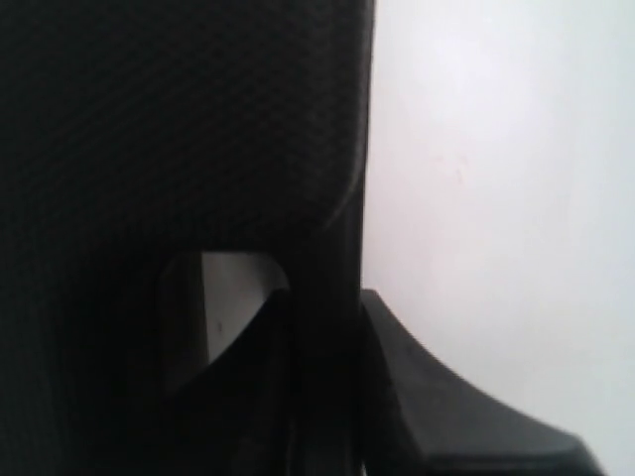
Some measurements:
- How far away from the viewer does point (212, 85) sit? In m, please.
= 0.078
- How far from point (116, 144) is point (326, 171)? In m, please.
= 0.035
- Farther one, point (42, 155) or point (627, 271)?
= point (627, 271)
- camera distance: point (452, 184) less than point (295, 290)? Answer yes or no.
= no
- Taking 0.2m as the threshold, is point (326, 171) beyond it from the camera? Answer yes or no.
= no
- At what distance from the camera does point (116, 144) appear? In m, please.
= 0.079
